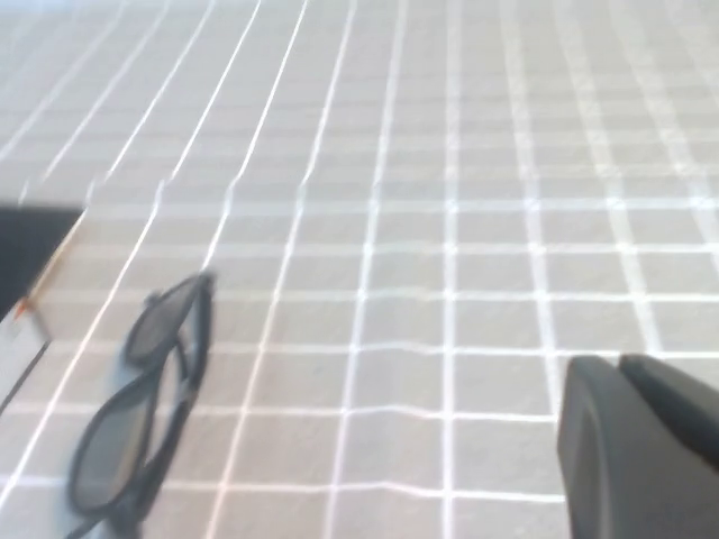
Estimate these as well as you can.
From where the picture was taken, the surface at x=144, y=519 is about 28 centimeters away.
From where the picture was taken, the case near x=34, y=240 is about 38 centimeters away.
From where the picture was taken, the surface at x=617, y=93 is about 55 centimeters away.
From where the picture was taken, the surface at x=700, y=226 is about 41 centimeters away.
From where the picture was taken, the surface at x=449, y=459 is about 30 centimeters away.
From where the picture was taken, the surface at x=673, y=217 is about 42 centimeters away.
